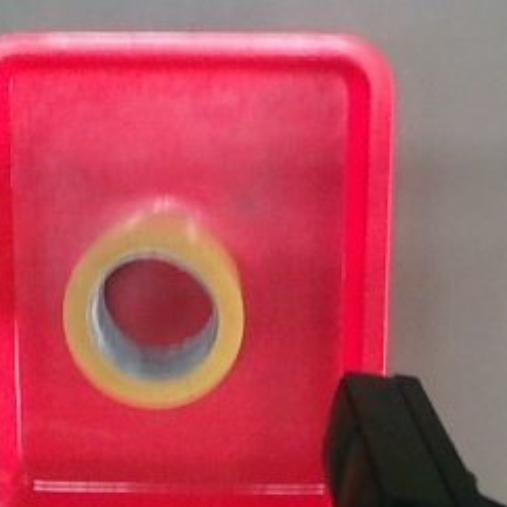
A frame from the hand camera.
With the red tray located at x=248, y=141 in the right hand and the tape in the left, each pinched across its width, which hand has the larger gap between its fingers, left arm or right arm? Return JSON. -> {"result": "right arm"}
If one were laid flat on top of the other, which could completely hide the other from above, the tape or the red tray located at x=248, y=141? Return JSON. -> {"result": "the red tray"}
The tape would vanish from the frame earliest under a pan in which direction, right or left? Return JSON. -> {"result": "right"}
